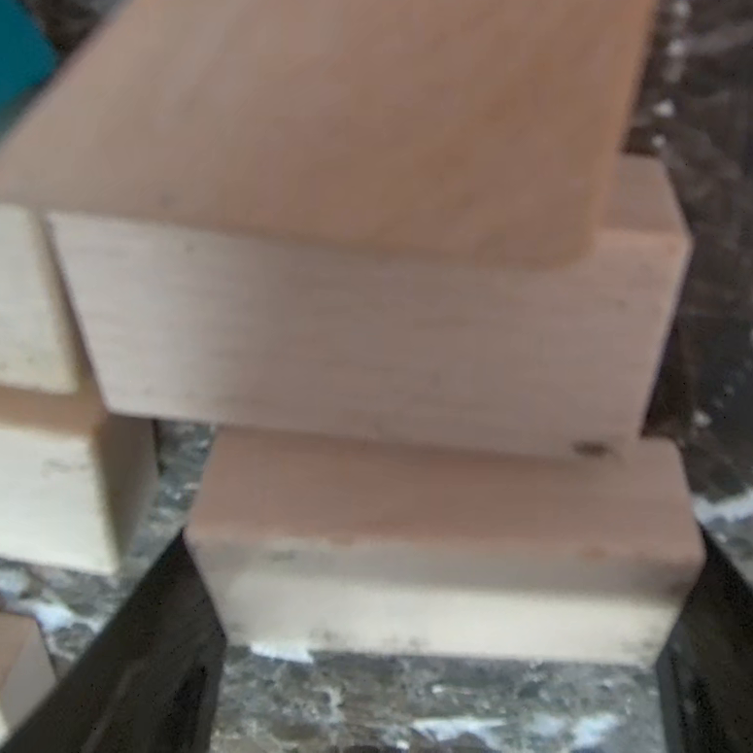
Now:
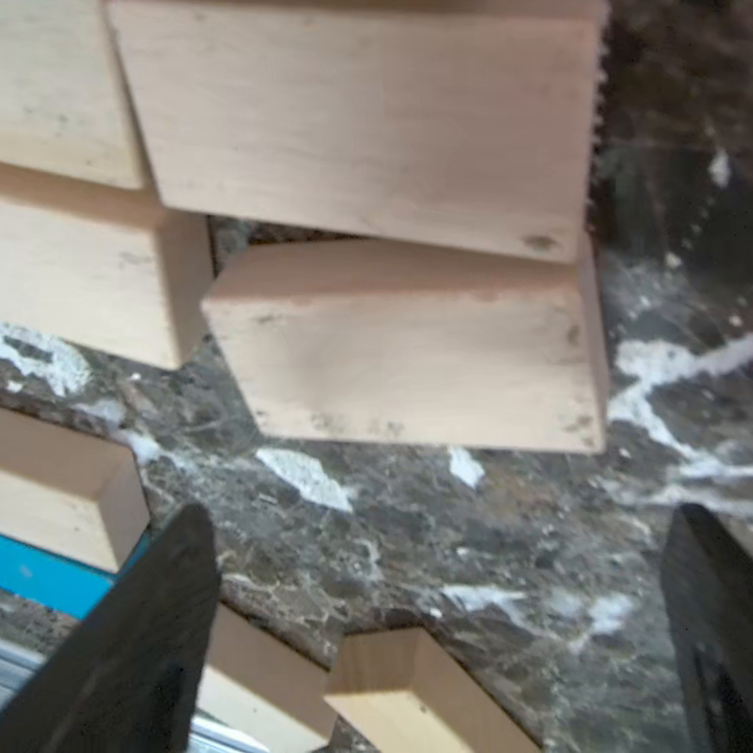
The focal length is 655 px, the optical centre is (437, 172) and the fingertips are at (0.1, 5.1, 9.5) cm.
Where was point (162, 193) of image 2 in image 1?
[107, 399]
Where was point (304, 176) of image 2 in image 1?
[304, 384]
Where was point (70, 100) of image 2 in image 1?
out of view
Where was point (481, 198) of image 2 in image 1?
[525, 408]
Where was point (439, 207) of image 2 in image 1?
[472, 416]
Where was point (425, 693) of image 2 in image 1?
out of view
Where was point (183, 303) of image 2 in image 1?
[123, 499]
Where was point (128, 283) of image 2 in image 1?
[53, 490]
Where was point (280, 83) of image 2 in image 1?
[284, 288]
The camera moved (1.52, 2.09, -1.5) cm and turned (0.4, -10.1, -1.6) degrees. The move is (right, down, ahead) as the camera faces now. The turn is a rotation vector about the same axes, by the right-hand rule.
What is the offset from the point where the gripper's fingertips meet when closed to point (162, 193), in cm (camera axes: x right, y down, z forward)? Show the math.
Same point in image 1: (107, 399)
Lens distortion: small
Without the rotation = (107, 399) rotated by (-0.4, 10.1, 1.6) degrees = (235, 381)
Shift in y = 381 - 193 = 188 px
Pixels from centre = 381 - 172 = 209 px
Depth = (focal length * move down - pixels from centre * move ahead) / shift = (655 * 2.09 - 209 * (-1.5)) / 188 = (1368.95 - (-313.5)) / 188 = 1682.45 / 188 = 8.9 cm
Right of the camera = (x - centre x) * depth / focal length = (162 - 437) * 8.9 / 655 = -3.7 cm
Down from the camera = (y - centre y) * depth / focal length = (193 - 172) * 8.9 / 655 = 0.3 cm
Offset = (right, down, depth) - fingertips = (-3.7, 0.3, 8.9) - (0.1, 5.1, 9.5) = (-3.8, -4.8, -0.6) cm
Would closing now pinch that exact spot? no
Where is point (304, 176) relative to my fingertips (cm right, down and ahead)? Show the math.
Same point in image 1: (304, 384)
Lens distortion: small
Without the rotation = (304, 384) rotated by (-0.4, 10.1, 1.6) degrees = (415, 383)
Shift in y = 383 - 176 = 207 px
Pixels from centre = 383 - 172 = 211 px
Depth = (focal length * move down - pixels from centre * move ahead) / shift = (655 * 2.09 - 211 * (-1.5)) / 207 = (1368.95 - (-316.5)) / 207 = 1685.45 / 207 = 8.1 cm
Right of the camera = (x - centre x) * depth / focal length = (304 - 437) * 8.1 / 655 = -1.6 cm
Down from the camera = (y - centre y) * depth / focal length = (176 - 172) * 8.1 / 655 = 0.0 cm
Offset = (right, down, depth) - fingertips = (-1.6, 0.0, 8.1) - (0.1, 5.1, 9.5) = (-1.7, -5.1, -1.4) cm
Would closing now pinch that exact spot? no
